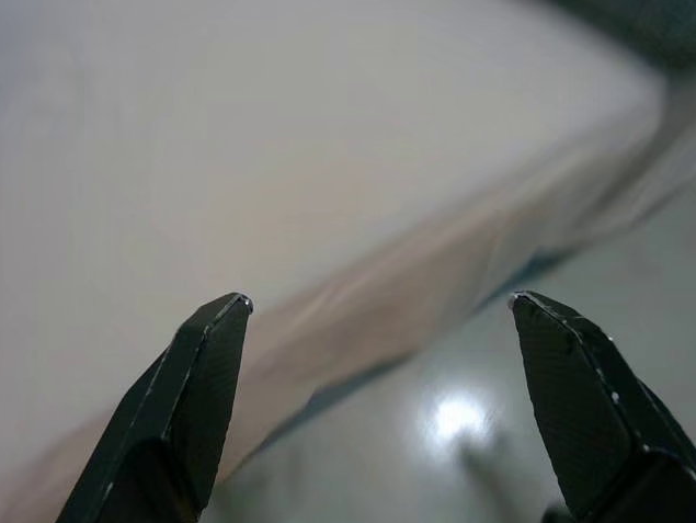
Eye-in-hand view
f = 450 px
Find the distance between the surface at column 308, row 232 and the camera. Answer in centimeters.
36.5 cm
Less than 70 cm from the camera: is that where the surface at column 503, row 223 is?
yep
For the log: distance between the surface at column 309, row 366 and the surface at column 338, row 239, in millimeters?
137 mm
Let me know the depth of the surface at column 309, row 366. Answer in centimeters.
42.6 cm
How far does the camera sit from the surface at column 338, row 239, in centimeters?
36.2 cm
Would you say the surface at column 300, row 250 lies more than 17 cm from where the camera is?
yep
